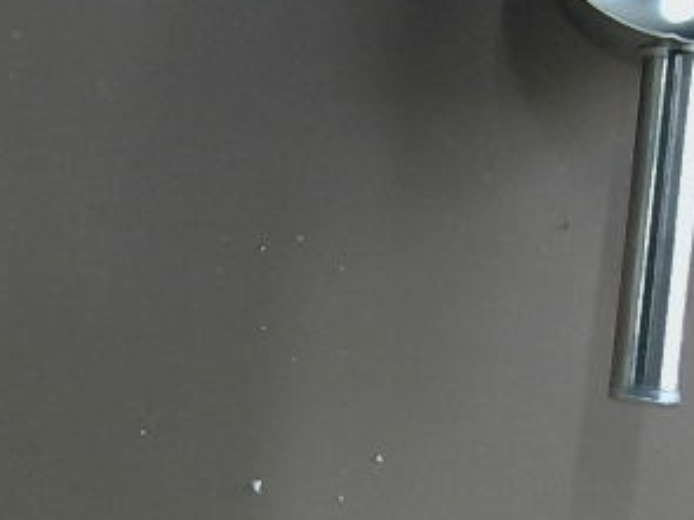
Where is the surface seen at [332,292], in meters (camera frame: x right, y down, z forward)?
(-0.004, 0.010, 0.331)

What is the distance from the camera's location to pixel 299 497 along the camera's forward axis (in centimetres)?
32.8

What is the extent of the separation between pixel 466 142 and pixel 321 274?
0.06 metres

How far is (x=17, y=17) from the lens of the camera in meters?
0.34

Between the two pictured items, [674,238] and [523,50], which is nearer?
[674,238]

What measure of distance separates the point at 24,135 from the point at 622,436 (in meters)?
0.20

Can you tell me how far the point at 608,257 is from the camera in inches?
12.84

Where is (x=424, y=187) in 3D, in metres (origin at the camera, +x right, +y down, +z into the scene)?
(0.024, -0.022, 0.331)

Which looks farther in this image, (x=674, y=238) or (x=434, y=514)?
(x=434, y=514)

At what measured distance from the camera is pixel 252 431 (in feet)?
1.08

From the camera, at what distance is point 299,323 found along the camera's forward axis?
0.33 metres

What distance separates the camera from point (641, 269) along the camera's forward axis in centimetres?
27.4

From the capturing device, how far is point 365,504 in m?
0.33

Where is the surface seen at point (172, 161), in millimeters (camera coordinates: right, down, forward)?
(-51, -29, 337)

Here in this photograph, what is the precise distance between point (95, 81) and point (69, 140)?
0.02m

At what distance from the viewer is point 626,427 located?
32.2 centimetres

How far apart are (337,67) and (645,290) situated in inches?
4.72

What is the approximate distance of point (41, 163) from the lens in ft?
1.11

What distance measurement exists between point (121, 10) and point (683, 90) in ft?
0.55

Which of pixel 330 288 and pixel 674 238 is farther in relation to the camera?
pixel 330 288

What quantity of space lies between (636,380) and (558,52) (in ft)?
0.37
